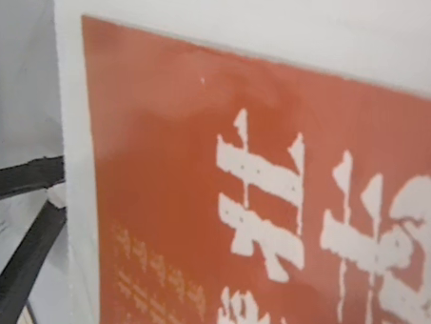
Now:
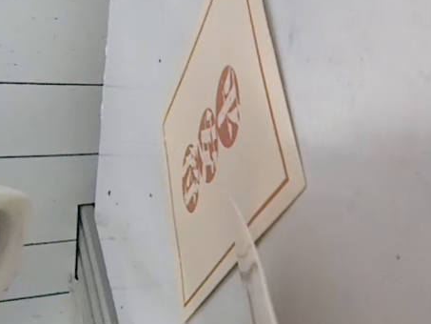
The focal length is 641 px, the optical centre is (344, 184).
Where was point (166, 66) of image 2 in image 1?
out of view
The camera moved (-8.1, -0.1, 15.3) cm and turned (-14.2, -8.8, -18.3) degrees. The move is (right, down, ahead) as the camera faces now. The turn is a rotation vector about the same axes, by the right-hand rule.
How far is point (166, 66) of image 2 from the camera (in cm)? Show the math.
Same point in image 1: out of view, so can't triangulate
Depth ~ 31.4 cm
